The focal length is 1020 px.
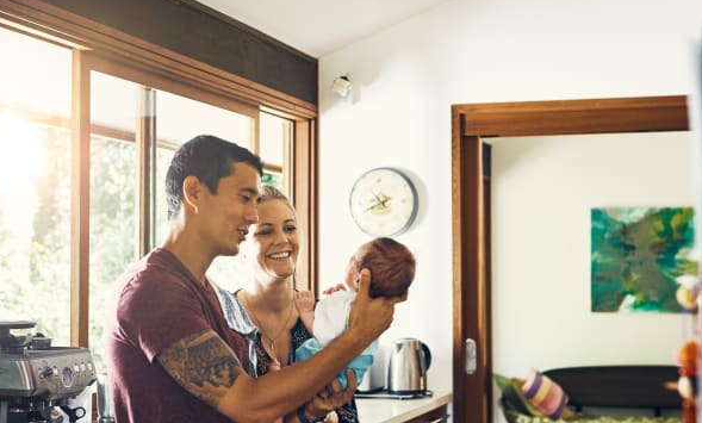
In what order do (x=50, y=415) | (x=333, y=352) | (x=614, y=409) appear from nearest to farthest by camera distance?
1. (x=333, y=352)
2. (x=50, y=415)
3. (x=614, y=409)

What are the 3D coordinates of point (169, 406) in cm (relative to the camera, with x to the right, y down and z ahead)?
(-32, 34, 180)

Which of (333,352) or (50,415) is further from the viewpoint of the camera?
(50,415)

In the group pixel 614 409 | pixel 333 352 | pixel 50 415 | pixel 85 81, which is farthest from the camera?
pixel 614 409

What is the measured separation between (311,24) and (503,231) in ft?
13.0

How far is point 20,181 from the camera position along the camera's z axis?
384cm

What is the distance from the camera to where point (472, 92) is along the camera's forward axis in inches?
174

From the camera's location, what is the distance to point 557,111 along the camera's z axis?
430 centimetres

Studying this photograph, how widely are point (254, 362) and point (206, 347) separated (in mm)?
429

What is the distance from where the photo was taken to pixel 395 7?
435cm

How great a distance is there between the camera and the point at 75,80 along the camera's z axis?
10.3 ft

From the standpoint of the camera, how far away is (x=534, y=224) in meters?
7.77

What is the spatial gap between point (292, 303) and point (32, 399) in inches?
25.7

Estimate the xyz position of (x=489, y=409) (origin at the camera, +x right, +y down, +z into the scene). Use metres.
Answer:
(1.06, 1.52, 7.71)

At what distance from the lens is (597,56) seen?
4.26 meters

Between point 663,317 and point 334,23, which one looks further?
point 663,317

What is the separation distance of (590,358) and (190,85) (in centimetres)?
475

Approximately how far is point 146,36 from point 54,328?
1.04 meters

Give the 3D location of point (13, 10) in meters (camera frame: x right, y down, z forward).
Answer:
(-0.87, -0.52, 2.73)

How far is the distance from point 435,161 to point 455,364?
88 centimetres

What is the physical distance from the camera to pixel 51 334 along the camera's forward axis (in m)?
3.48

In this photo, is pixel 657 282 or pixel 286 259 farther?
pixel 657 282

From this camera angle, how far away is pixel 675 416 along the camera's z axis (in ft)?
23.3
